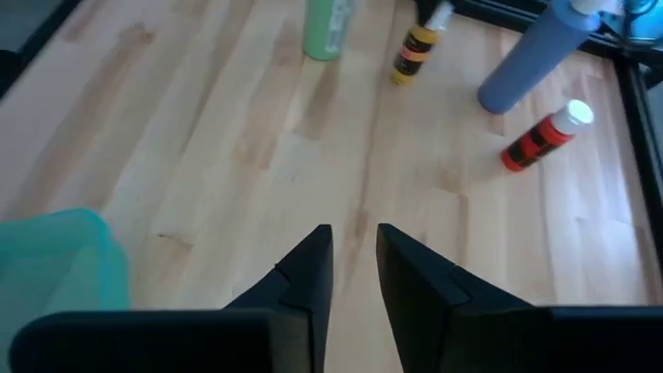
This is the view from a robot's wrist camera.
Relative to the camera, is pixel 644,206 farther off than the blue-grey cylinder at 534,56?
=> Yes
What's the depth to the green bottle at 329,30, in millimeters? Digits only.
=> 380
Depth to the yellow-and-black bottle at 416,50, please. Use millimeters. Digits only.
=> 375
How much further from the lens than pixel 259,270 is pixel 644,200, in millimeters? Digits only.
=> 104
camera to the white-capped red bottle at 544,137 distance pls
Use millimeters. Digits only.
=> 343
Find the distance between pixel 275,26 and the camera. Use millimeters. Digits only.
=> 434
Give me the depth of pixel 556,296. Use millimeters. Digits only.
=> 342
